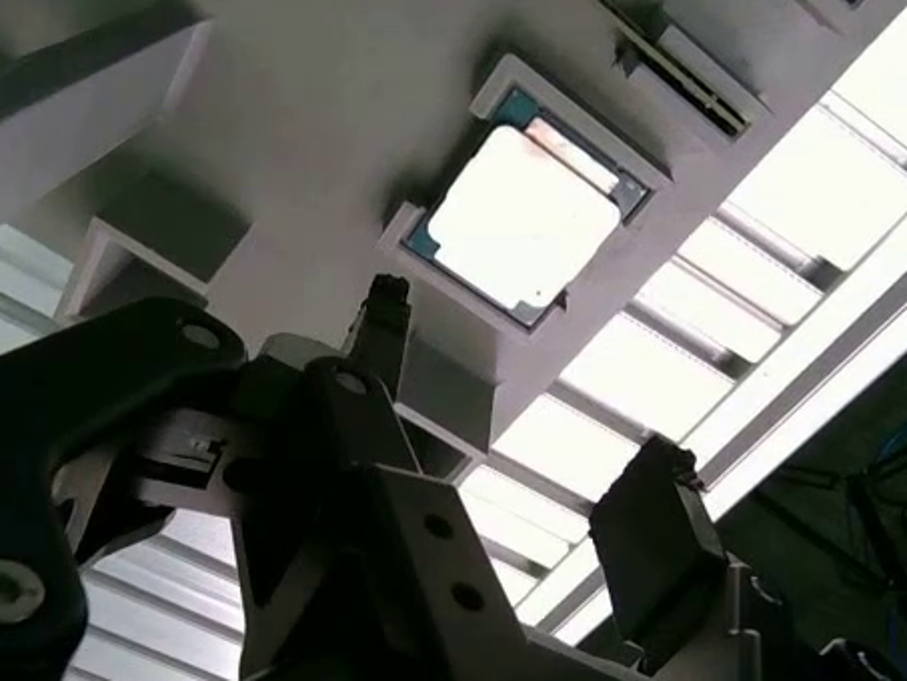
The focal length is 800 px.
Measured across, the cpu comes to 4.3 cm.
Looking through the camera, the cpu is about 22.0 cm away.
